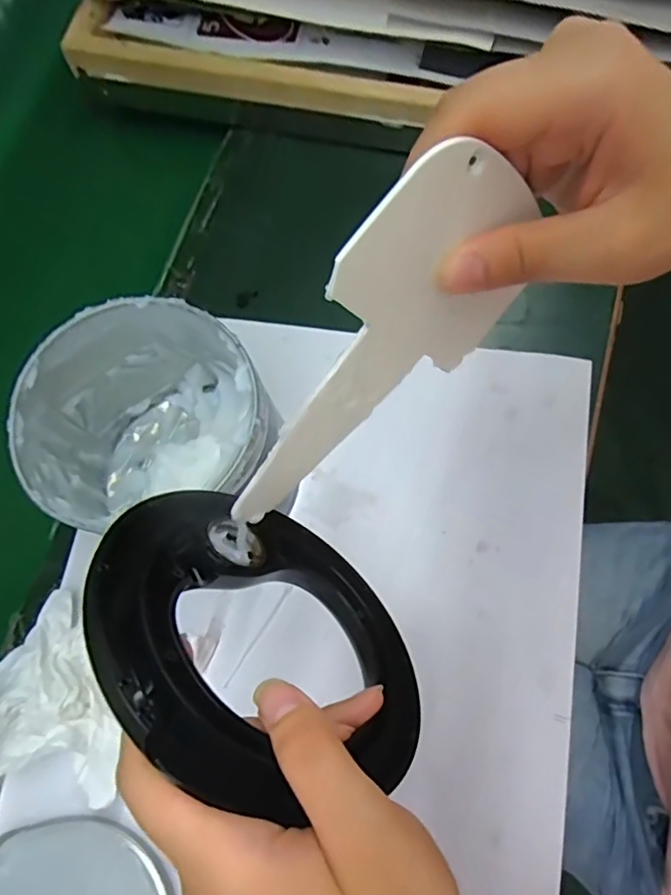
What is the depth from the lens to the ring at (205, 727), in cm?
21.4
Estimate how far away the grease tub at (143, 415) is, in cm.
34.0
